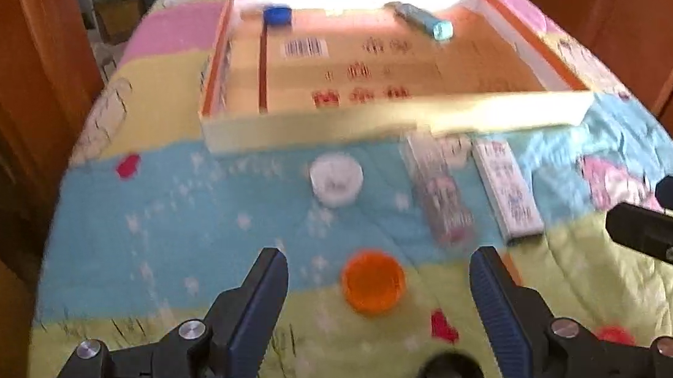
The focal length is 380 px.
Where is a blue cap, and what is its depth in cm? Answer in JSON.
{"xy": [277, 15], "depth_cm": 35.2}
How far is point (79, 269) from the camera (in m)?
0.159
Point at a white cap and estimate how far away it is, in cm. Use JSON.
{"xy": [335, 174], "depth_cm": 22.2}
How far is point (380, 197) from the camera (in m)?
0.225
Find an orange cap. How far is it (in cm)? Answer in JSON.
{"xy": [372, 277], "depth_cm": 18.1}
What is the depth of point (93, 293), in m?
0.151
